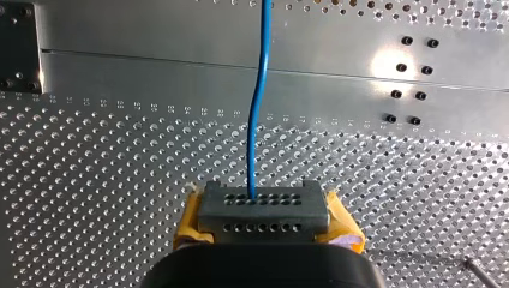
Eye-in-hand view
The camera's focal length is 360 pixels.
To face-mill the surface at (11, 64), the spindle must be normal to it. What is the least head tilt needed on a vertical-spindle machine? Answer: 3 degrees
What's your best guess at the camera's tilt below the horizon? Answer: 74 degrees
